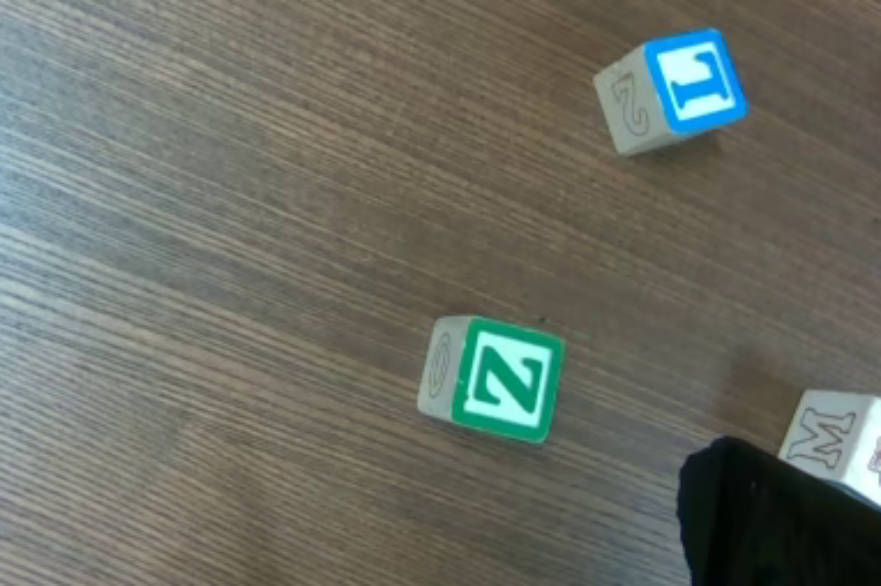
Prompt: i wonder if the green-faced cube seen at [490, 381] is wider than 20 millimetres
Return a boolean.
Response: true

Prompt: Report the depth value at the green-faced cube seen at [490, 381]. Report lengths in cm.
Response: about 21 centimetres

